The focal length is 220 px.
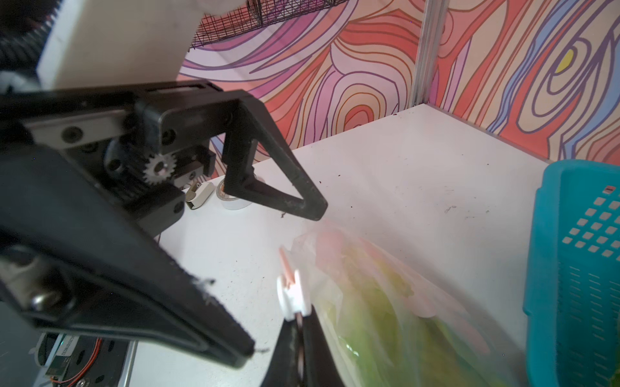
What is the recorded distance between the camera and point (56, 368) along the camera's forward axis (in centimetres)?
27.1

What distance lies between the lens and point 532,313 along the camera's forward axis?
156 mm

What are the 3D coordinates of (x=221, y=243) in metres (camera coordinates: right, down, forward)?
(-0.139, 0.084, 0.387)

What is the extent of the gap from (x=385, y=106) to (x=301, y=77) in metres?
0.277

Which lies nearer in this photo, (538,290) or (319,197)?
(319,197)

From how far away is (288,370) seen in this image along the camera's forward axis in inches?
2.40

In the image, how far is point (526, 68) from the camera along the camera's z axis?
0.404 m

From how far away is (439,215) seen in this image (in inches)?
13.72

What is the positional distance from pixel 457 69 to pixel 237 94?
61.4cm

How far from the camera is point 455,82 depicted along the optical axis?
0.539 m

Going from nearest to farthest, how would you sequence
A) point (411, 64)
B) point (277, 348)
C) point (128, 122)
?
point (277, 348) → point (128, 122) → point (411, 64)

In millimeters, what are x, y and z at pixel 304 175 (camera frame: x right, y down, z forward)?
(3, -11, 141)

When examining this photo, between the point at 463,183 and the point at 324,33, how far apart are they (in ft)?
1.333

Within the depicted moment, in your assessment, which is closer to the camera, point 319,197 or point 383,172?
point 319,197

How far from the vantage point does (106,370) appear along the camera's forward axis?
268 mm

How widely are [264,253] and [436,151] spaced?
0.402 m

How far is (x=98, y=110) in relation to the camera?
0.086 metres

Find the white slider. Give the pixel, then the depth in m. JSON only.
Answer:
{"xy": [291, 294], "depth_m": 0.089}
